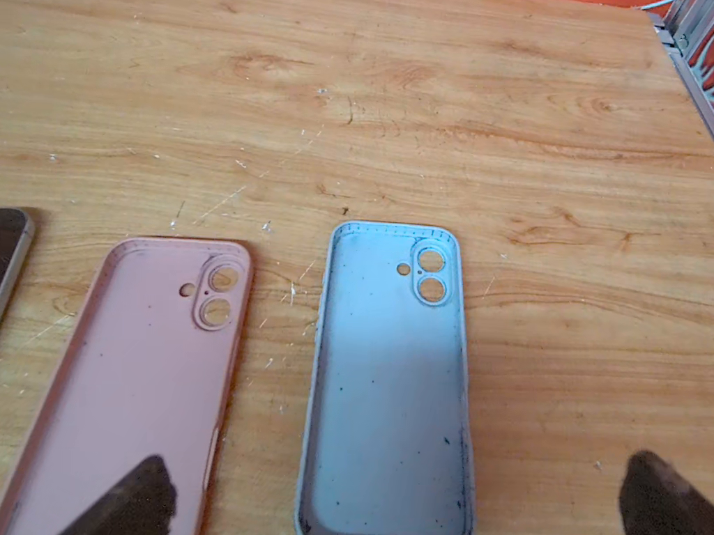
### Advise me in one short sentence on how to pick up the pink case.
Grip it gently by its raised side edges, as the soft-looking case may flex if squeezed hard.

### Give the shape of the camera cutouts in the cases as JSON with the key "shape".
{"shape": "round"}

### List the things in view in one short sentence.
A pink phone case, a light blue phone case and the edge of a phone-like device lie on a wood-grain table, with dark blurry gripper tips at the bottom.

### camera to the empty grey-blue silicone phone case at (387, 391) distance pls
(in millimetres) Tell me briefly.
About 231 mm from the camera.

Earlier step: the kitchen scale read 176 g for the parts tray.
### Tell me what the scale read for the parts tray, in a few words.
It read 176 g.

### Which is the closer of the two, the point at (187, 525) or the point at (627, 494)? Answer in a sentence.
The point at (627, 494) sits closer.

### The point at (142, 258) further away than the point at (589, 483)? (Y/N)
Y

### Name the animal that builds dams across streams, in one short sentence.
Beavers build dams across streams.

